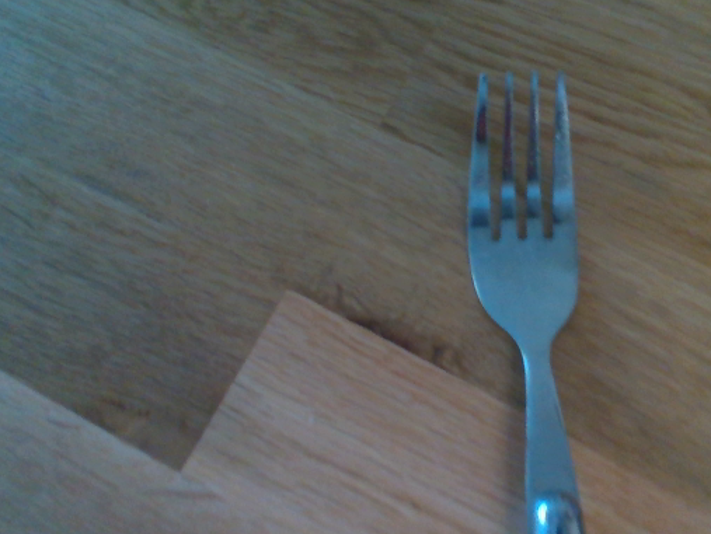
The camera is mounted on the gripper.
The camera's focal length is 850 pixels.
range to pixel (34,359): 207 millimetres
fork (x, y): (530,288)
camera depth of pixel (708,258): 206 millimetres
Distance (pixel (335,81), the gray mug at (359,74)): No gray mug visible
